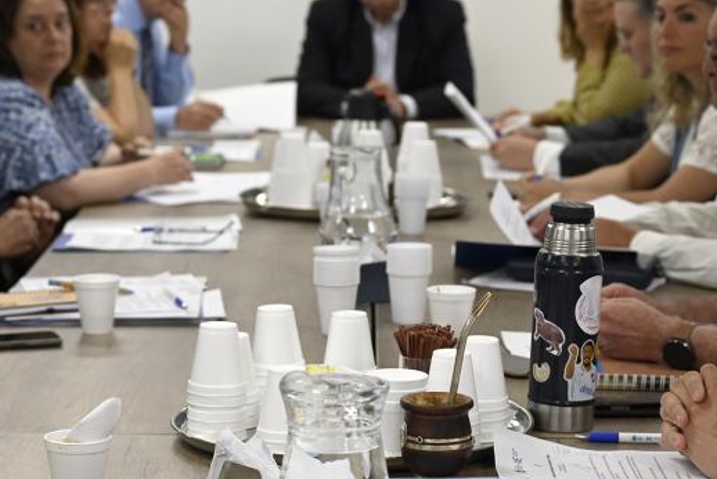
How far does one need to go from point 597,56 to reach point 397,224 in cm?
240

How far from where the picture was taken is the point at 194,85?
680 cm

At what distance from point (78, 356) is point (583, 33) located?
367 cm

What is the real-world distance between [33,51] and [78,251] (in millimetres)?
1099

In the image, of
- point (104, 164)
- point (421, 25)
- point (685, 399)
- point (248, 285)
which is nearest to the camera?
point (685, 399)

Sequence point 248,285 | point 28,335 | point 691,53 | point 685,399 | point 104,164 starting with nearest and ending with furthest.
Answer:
1. point 685,399
2. point 28,335
3. point 248,285
4. point 691,53
5. point 104,164

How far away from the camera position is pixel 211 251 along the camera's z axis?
3123mm

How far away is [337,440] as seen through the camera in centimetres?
124

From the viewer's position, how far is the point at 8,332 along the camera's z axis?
7.56ft

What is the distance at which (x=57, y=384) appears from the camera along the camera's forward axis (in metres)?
2.08

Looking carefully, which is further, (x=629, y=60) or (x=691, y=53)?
(x=629, y=60)

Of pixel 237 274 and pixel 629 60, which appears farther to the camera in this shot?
pixel 629 60

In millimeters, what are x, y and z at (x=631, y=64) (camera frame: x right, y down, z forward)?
(970, -622, 5314)

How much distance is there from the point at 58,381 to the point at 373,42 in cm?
450

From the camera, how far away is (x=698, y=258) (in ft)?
9.52

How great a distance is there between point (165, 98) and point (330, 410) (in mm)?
5192

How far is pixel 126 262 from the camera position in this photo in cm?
304

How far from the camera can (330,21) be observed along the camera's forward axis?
6.44m

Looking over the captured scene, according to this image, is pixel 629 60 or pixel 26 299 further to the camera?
pixel 629 60

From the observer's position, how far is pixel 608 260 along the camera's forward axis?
2.83m

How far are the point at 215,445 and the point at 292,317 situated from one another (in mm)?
223

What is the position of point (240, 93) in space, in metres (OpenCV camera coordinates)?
(-0.47, -0.58, 6.08)

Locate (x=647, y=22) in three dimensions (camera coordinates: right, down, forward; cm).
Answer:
(89, -67, 460)
